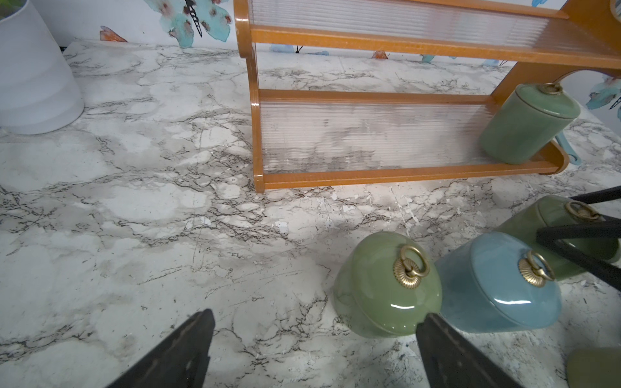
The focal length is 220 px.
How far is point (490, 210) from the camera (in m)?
0.321
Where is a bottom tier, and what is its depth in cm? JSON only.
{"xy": [335, 138], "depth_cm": 35.2}
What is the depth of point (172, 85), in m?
0.370
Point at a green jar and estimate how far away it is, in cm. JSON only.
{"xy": [538, 111], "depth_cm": 28.4}
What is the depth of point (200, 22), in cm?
41.5
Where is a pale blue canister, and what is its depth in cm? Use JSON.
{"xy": [501, 291], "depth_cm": 17.2}
